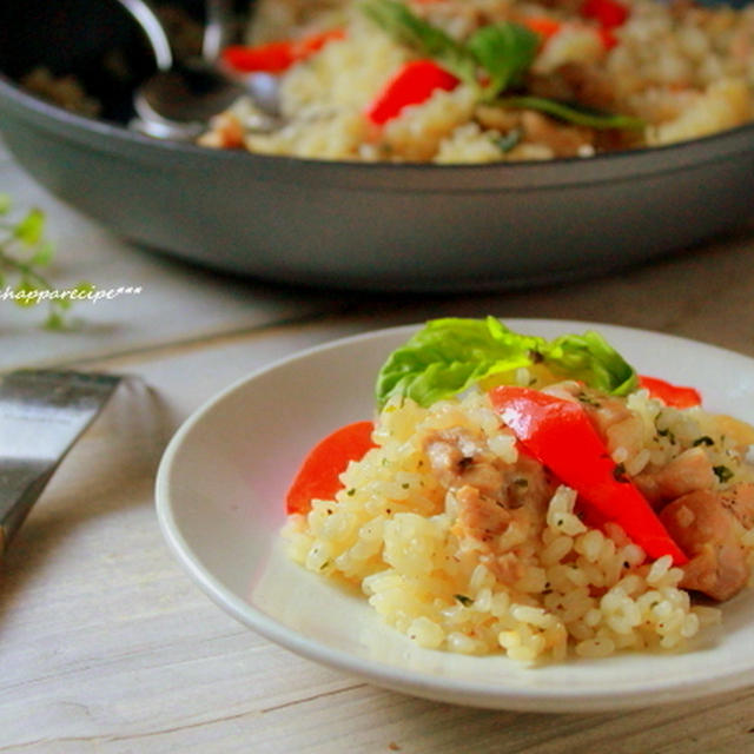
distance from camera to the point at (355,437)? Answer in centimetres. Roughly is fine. 46 centimetres.
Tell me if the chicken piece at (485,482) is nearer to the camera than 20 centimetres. No.
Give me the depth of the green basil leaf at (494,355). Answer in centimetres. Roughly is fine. 45 centimetres.
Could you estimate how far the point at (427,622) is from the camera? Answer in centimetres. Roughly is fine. 39 centimetres.
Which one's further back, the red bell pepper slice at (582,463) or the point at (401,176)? The point at (401,176).
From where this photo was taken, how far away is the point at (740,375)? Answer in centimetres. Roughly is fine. 48 centimetres.
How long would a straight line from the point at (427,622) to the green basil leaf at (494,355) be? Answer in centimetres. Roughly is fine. 8 centimetres.
